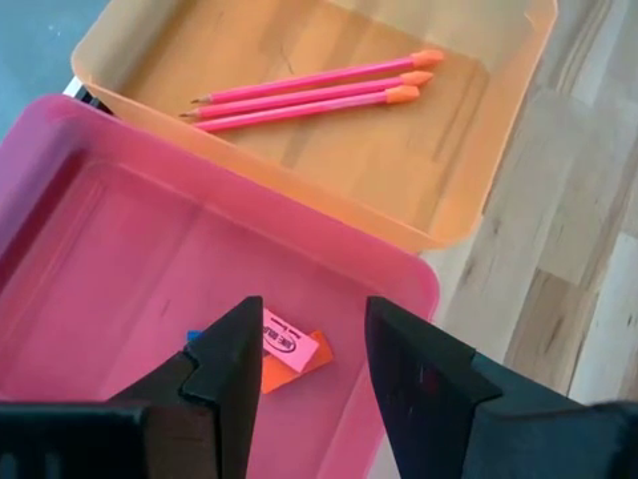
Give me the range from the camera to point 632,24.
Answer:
Looks like 0.360 meters.
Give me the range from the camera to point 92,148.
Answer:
Looks like 0.289 meters.
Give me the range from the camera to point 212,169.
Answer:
Looks like 0.244 meters.
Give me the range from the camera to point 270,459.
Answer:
Looks like 0.256 meters.
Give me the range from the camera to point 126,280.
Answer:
Looks like 0.277 meters.
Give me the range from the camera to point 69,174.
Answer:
Looks like 0.288 meters.
